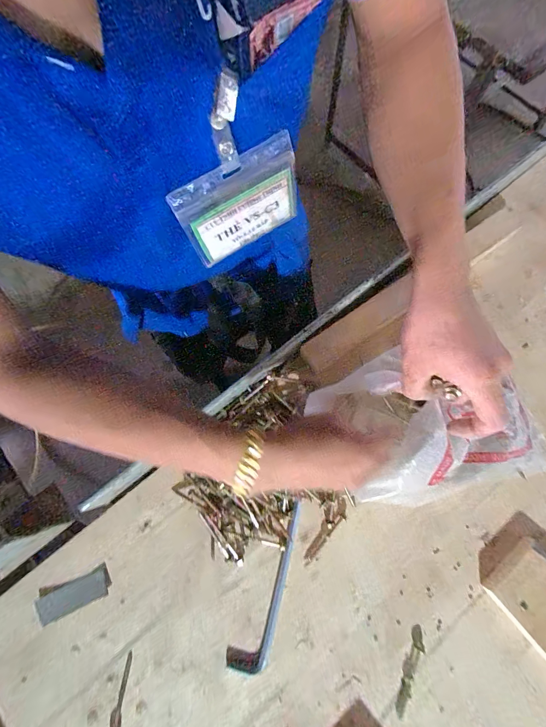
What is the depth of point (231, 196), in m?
0.26
